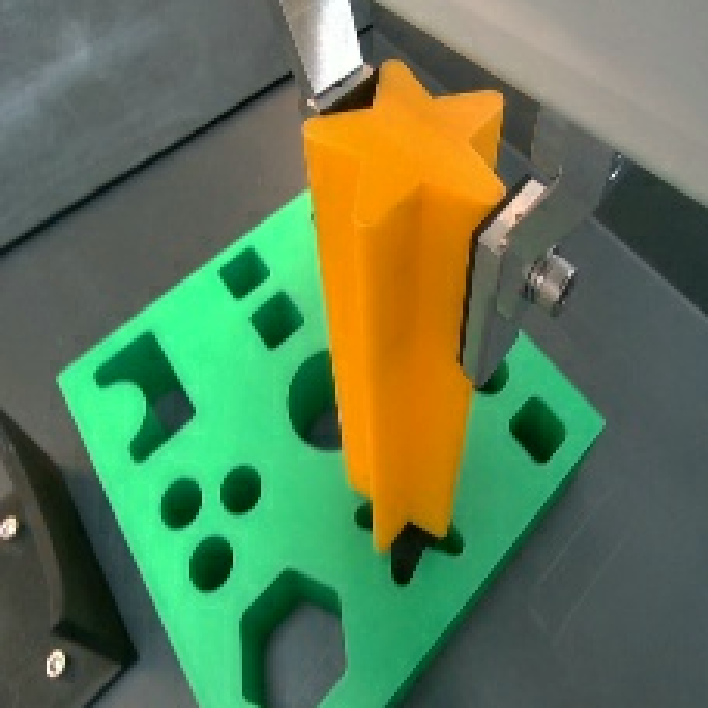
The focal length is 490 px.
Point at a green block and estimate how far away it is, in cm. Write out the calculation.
Pixel: (218, 551)
Opposite edges: (106, 339), (455, 619)
Apparent span = sqrt((455 - 106)**2 + (619 - 339)**2) = 447 px
Physical span ~ 24.4 cm
Depth = focal length * physical span / apparent span = 490 * 24.4 / 447 = 26.7 cm
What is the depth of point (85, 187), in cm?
42.0
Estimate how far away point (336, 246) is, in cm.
14.3
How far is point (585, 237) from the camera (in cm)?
40.7
